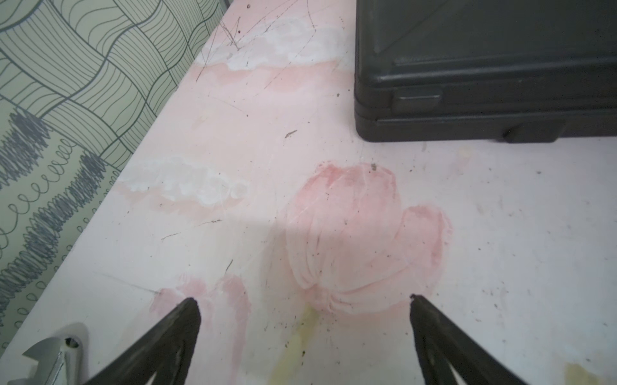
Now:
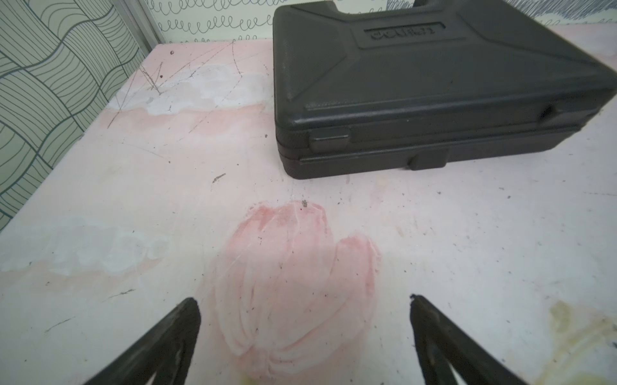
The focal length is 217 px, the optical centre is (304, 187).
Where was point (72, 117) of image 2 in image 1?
[168, 71]
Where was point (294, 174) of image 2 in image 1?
[366, 136]
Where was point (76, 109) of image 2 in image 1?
[171, 63]
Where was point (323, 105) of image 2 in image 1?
[414, 59]
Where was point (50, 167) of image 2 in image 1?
[154, 115]
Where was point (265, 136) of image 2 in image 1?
[337, 95]
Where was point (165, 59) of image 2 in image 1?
[242, 14]
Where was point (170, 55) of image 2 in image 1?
[246, 10]
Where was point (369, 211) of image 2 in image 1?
[445, 183]
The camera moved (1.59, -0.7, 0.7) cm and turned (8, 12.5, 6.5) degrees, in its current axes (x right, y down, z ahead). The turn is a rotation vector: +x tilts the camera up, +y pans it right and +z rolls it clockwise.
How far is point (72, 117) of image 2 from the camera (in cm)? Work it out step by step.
Match in image 1: (168, 71)
Lens distortion: small, but non-square pixels can throw off triangulation
Estimated depth ~ 27.1 cm
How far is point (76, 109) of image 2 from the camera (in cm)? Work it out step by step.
Match in image 1: (171, 63)
Lens distortion: small, but non-square pixels can throw off triangulation
Estimated depth ~ 27.6 cm
